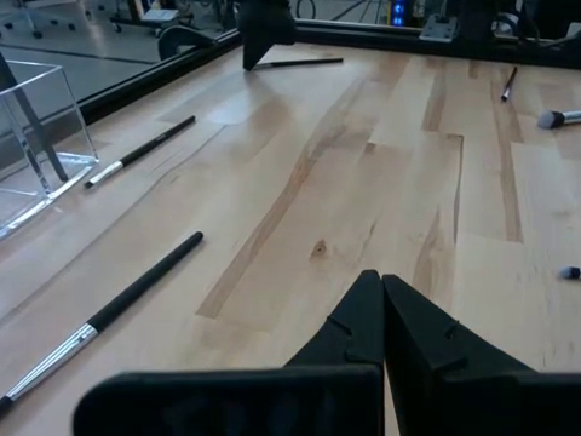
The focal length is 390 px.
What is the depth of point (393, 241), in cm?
25.7
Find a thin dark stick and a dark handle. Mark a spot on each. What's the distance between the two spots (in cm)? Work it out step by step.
Thin dark stick: at (105, 316), depth ≈ 19.8 cm
Dark handle: at (130, 296), depth ≈ 21.0 cm
Gap in the image plane ≈ 1.0 cm
Depth gap = 21.0 − 19.8 = 1.2 cm
Total distance = √(gap in the image plane² + depth gap²) = √(1.0² + 1.2²) = 1.6 cm
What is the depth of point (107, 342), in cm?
19.2
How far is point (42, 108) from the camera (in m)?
0.28
